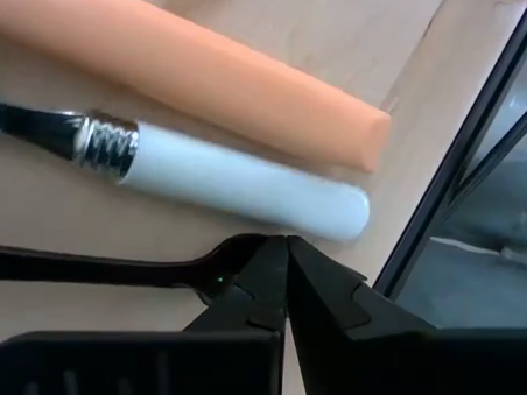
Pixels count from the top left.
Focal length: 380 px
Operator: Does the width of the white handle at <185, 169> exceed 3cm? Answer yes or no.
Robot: No
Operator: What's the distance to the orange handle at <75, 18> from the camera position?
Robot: About 6.5cm
